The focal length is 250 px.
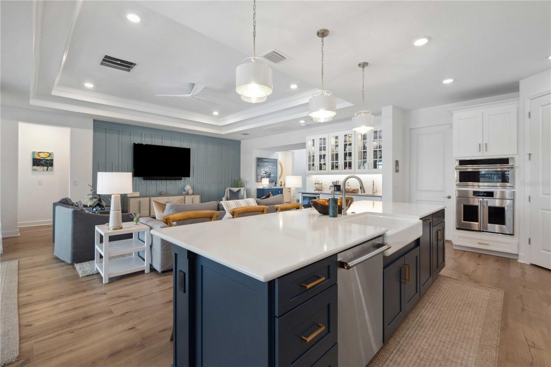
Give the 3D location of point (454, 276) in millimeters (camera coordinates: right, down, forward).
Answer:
(2206, 1151, 3125)

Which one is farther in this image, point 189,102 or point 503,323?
point 189,102

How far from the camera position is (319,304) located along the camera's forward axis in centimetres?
112

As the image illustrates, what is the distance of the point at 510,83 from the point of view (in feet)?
12.1

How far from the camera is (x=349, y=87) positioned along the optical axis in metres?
3.84

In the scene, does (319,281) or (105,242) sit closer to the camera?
(319,281)

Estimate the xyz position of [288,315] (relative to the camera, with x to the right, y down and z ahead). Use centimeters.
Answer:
(5, 51, 98)

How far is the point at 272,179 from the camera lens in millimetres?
9562

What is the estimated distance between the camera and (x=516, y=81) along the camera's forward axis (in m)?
3.62

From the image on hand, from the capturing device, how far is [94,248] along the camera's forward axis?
11.9 ft

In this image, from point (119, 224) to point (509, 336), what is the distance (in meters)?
3.98

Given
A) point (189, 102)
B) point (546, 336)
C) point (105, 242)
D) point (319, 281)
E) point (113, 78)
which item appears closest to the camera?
point (319, 281)

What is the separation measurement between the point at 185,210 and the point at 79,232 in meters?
1.71

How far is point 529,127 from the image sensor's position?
344 centimetres

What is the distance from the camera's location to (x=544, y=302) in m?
2.44

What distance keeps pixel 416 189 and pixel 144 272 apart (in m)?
5.02

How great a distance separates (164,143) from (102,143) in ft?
4.89

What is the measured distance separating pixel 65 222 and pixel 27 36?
2324 millimetres

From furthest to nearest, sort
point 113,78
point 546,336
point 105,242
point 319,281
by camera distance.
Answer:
point 113,78
point 105,242
point 546,336
point 319,281

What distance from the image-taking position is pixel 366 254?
145cm

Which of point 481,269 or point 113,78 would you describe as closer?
point 481,269

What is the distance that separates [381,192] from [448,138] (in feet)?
5.26

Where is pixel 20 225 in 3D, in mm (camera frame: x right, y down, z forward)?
(-6290, 1042, 6246)
